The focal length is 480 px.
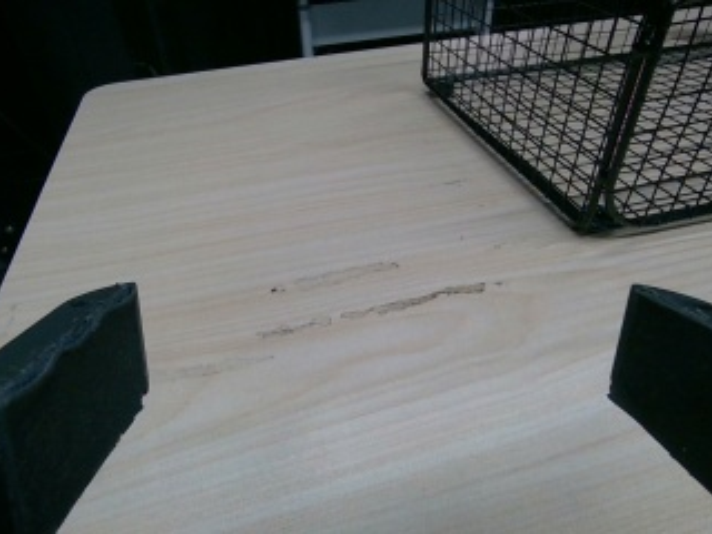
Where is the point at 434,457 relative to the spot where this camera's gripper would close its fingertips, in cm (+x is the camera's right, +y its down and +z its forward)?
(1.9, 5.0, 3.4)

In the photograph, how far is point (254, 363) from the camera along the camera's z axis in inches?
7.02

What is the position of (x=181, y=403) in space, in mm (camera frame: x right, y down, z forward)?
(-61, 48, 165)

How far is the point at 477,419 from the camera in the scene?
157mm

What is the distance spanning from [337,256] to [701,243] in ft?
0.541

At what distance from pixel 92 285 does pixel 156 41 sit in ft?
4.695

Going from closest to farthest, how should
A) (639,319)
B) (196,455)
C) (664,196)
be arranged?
(639,319), (196,455), (664,196)

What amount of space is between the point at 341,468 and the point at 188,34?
5.317 feet

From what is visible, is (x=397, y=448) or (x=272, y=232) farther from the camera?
(x=272, y=232)

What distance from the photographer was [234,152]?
12.39 inches

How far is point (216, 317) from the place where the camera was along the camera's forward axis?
19.8 cm

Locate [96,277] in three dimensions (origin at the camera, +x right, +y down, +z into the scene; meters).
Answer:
(-0.122, 0.005, 0.222)

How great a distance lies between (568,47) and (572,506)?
16.53 inches

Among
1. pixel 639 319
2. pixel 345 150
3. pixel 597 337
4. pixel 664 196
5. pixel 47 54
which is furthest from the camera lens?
pixel 47 54

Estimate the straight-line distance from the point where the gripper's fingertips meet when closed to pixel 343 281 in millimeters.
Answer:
98

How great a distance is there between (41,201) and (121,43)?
1193 millimetres

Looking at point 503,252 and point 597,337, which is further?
point 503,252

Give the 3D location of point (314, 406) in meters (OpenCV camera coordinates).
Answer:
(-0.014, 0.047, 0.163)

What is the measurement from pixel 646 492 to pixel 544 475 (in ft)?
0.089

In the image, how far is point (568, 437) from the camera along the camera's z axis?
15.2 cm

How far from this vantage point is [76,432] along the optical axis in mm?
65

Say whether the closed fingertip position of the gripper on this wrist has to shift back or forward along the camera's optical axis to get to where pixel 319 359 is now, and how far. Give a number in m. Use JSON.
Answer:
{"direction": "forward", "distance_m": 0.065}

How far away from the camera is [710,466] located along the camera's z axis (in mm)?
67

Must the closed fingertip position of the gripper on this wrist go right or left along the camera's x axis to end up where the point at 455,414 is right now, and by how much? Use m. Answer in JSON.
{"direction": "right", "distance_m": 0.027}

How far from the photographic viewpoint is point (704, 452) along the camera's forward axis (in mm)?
68

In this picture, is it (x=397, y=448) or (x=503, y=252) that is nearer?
(x=397, y=448)

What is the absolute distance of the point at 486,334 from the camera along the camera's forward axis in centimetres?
18.5
